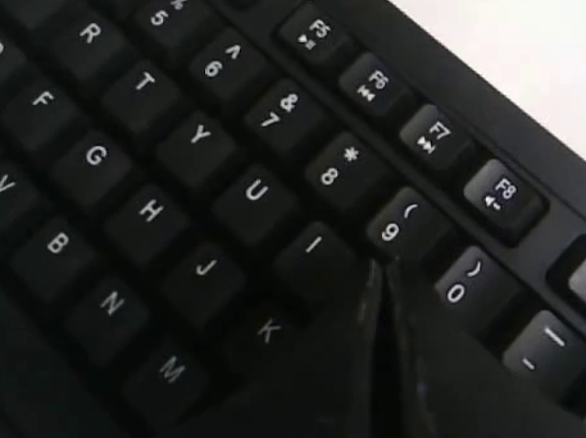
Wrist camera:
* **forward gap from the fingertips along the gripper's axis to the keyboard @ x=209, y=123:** 3.9 cm
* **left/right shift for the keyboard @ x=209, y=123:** left by 3.9 cm
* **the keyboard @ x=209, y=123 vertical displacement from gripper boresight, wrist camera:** up by 3.1 cm
